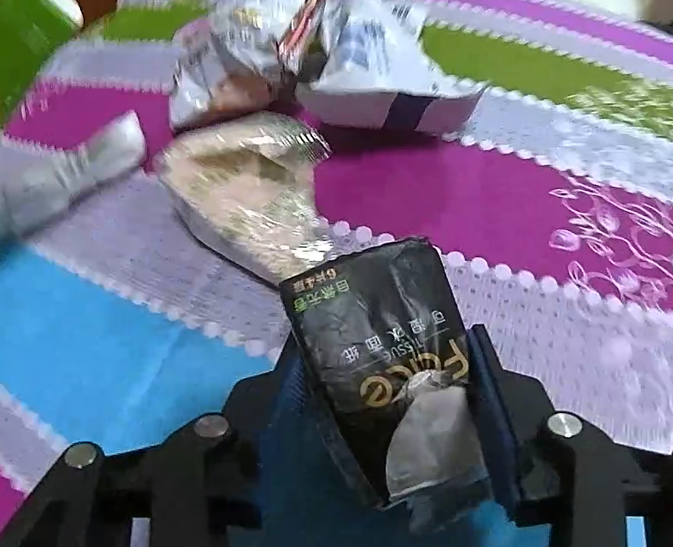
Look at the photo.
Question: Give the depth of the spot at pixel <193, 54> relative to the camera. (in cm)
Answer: 18.0 centimeters

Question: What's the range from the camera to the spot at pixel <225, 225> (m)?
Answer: 0.143 meters

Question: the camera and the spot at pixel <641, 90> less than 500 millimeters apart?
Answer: yes

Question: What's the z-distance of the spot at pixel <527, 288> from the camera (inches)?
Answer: 5.9 inches

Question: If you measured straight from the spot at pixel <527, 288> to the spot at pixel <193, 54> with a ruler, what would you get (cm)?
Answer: 17.1 centimeters

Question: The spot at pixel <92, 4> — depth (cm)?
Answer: 69.5 centimeters

